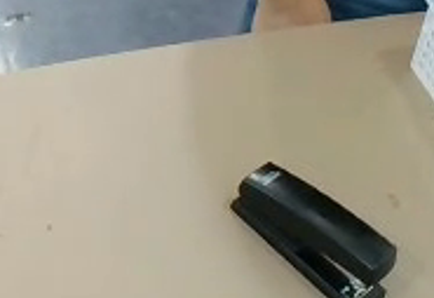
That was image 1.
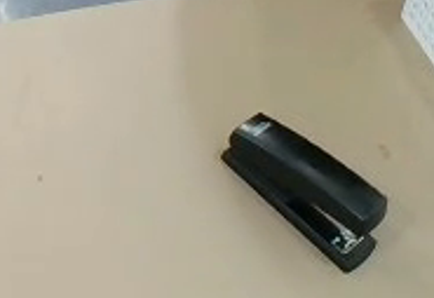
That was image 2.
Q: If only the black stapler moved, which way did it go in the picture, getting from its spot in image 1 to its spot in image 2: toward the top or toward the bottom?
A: toward the top
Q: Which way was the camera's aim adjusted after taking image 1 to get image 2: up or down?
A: down
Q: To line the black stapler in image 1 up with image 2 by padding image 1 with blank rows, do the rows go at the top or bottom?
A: bottom
